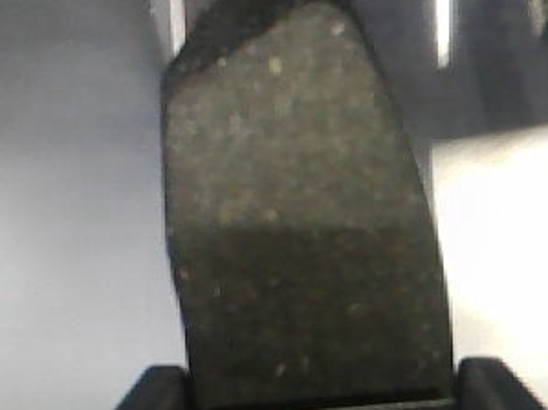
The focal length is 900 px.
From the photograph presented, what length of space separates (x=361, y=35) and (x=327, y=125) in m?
0.014

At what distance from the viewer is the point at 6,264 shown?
1.149 m

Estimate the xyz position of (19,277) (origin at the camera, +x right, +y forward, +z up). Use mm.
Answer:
(-313, 1144, -90)

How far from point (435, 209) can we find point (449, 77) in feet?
0.173

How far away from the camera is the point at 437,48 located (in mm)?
340

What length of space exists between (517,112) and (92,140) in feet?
3.089

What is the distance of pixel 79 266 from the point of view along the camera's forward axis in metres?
1.152

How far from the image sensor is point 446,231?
1.033 ft

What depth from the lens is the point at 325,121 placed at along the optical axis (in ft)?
0.374

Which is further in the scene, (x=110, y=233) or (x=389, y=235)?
(x=110, y=233)

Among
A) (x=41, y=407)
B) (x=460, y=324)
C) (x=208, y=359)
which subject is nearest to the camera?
(x=208, y=359)

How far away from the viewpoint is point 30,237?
1162 mm

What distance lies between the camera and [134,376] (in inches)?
43.64

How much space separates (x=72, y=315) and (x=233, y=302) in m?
1.052

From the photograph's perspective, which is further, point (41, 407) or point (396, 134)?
point (41, 407)

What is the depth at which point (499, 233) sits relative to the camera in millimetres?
316

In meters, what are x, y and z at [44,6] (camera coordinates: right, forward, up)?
(-0.316, 1.282, 0.276)

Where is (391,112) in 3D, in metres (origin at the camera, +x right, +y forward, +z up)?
(0.015, 0.117, 0.012)

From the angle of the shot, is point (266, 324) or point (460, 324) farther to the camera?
point (460, 324)

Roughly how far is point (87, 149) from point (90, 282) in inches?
7.19

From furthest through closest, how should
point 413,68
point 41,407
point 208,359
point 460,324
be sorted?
point 41,407 → point 413,68 → point 460,324 → point 208,359

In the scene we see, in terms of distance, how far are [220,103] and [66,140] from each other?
1.131 metres

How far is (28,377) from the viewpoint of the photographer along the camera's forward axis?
110.3cm
